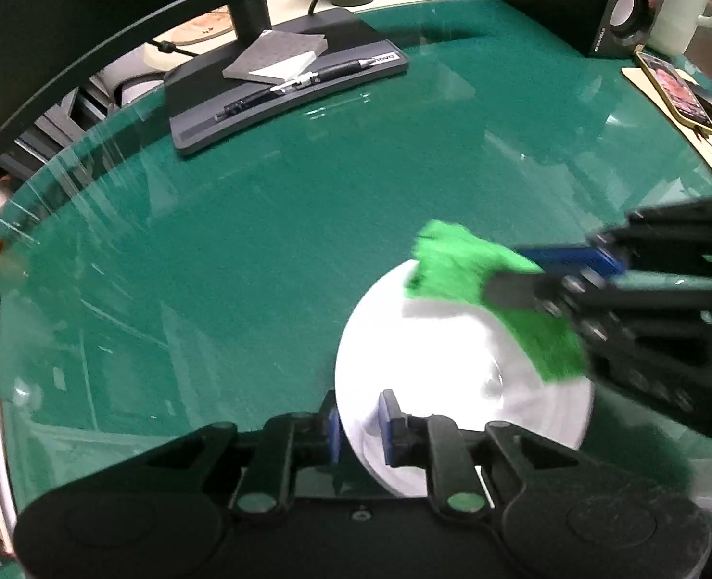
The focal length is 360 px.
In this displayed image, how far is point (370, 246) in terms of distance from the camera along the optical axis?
0.235 m

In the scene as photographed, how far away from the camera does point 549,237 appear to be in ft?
0.754

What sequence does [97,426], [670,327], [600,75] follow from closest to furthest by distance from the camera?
[670,327], [97,426], [600,75]

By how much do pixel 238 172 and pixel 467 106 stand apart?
210mm

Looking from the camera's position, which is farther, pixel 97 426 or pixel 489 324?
pixel 97 426

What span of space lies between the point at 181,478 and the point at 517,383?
0.151 metres

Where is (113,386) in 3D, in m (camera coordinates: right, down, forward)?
(-0.177, 0.068, 0.210)

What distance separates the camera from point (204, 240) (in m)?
0.248

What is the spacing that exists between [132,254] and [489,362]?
10.70 inches

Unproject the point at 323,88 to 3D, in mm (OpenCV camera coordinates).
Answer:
(-30, -183, 289)

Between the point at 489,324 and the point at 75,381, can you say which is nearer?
the point at 489,324

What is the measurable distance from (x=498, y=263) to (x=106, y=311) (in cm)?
27.8

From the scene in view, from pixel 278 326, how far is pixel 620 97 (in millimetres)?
461

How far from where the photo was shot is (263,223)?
0.249m

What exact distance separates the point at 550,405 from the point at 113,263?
32.4cm

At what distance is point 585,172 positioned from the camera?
25.2 centimetres

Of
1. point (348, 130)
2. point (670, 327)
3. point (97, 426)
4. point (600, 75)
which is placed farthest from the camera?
point (600, 75)

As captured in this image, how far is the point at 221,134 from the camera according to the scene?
282mm

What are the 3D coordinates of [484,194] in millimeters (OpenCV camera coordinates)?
(95, -71, 247)

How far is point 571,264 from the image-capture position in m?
0.138

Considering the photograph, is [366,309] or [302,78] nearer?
[366,309]

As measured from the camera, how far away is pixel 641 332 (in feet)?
0.297

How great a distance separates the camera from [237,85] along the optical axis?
0.979 feet
